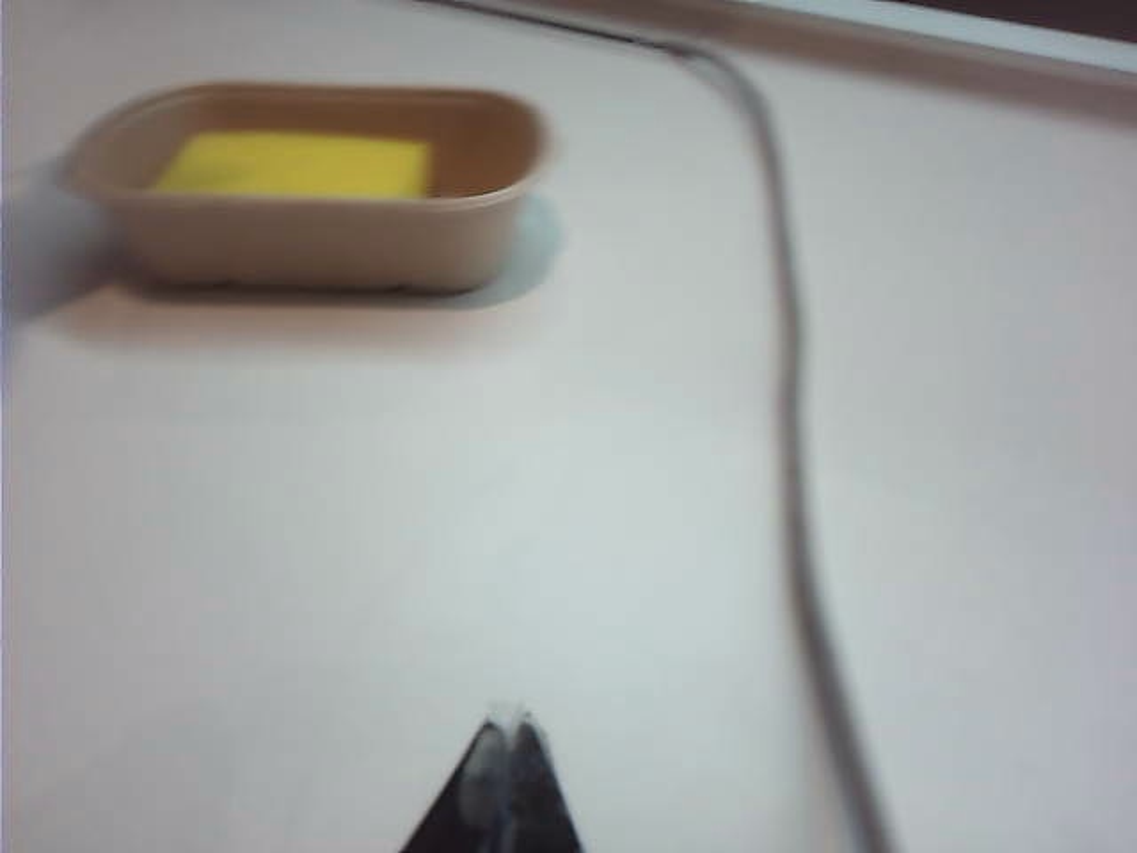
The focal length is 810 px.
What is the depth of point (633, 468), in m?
0.264
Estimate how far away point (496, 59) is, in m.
0.527
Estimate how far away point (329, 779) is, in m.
0.190
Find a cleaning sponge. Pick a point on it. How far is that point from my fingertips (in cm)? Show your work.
Where the fingertips would meet: at (503, 738), depth ≈ 9.6 cm
Cleaning sponge: at (295, 166), depth ≈ 35.1 cm
Ahead = object depth - fingertip depth = 35.1 - 9.6 = 25.5 cm
Right of the fingertips ≈ -11.4 cm
Down from the fingertips ≈ -14.9 cm
Total distance = √(ahead² + right² + down²) = √(25.5² + (-11.4)² + (-14.9)²) = 31.7 cm
